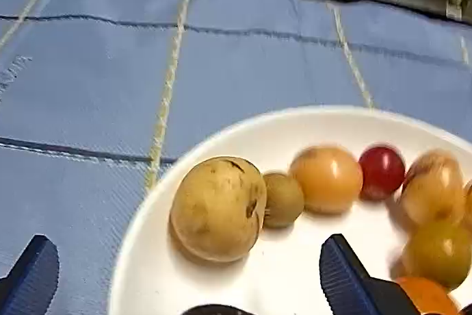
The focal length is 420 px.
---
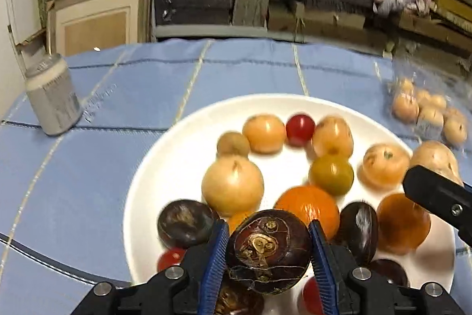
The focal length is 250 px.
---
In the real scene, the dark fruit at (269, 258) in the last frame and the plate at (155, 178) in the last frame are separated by 11 centimeters, point to point.
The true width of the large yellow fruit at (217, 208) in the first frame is 4 centimeters.
